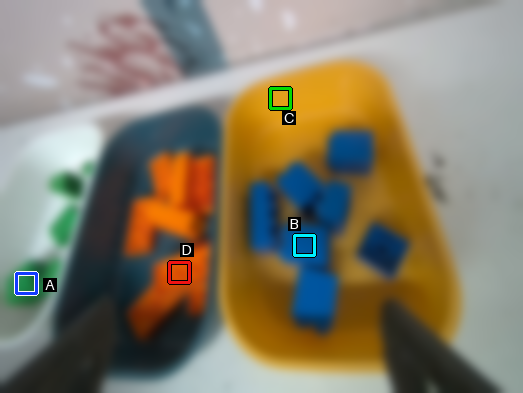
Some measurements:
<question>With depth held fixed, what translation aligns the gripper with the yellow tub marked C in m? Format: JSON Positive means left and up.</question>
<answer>{"left_m": -0.042, "up_m": 0.007}</answer>
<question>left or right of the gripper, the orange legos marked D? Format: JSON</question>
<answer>{"estimate": "left"}</answer>
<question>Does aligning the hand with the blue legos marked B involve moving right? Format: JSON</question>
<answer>{"estimate": true}</answer>
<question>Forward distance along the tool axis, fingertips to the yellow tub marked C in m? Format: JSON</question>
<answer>{"estimate_m": 0.243}</answer>
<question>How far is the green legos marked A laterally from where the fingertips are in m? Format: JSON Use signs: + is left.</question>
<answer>{"left_m": 0.261}</answer>
